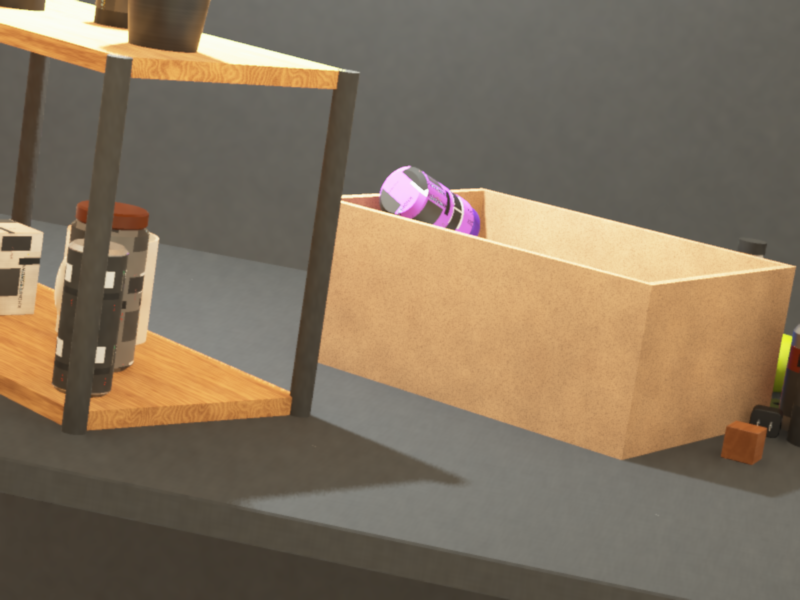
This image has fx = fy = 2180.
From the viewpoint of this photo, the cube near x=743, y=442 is 2.12 m away.
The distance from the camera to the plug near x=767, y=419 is 2.24 m.
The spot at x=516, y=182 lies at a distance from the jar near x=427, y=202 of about 0.61 m.
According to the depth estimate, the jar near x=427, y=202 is 2.27 m from the camera.
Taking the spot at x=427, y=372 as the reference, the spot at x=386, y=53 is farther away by 0.68 m.
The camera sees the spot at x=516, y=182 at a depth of 2.86 m.
